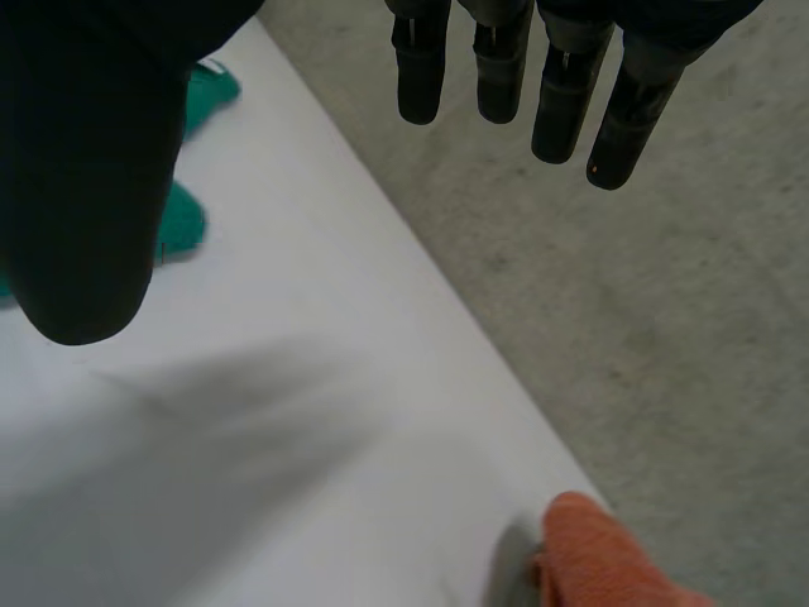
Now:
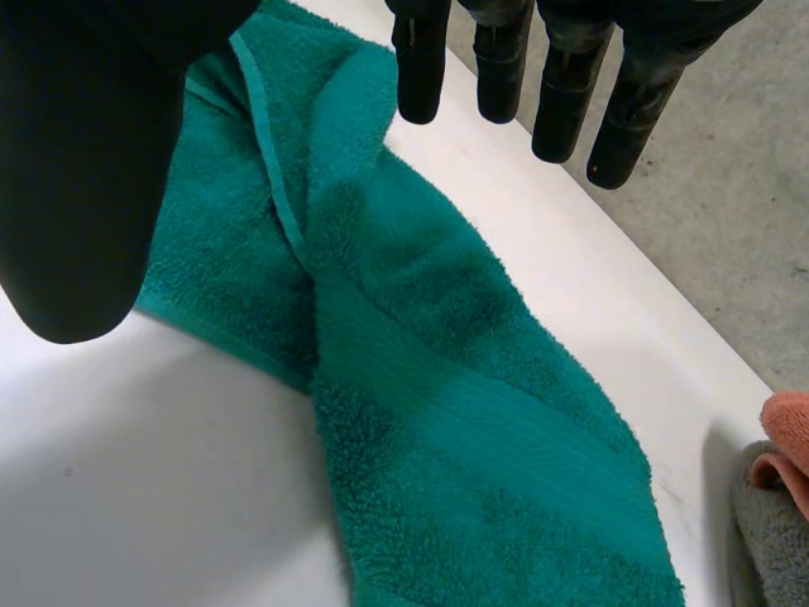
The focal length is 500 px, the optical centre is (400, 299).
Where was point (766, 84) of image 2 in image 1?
[595, 209]
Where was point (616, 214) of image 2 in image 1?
[470, 303]
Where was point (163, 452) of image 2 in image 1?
out of view
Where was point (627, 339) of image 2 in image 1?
[446, 428]
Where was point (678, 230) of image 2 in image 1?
[521, 325]
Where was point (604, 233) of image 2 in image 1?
[453, 320]
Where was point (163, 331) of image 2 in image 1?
out of view
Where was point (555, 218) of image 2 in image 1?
[402, 302]
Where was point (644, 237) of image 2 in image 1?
[492, 327]
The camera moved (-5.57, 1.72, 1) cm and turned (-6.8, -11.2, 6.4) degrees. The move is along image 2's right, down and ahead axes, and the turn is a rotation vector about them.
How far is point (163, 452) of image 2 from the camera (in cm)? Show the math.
Same point in image 1: out of view, so can't triangulate
Estimated depth ≈ 14.7 cm
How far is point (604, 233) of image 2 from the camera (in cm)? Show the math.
Same point in image 1: (453, 320)
Lens distortion: small
Corrected for the turn = (453, 320) rotated by (6.8, 11.2, -6.4) degrees = (554, 248)
Shift in x = 554 - 604 = -50 px
Pixels from centre = 554 - 400 = 154 px
Depth = (focal length × move right - pixels from centre × move ahead) / shift = (500 × (-5.57) - 154 × 1) / (-50) = (-2785 - 154) / (-50) = -2939 / (-50) = 58.8 cm
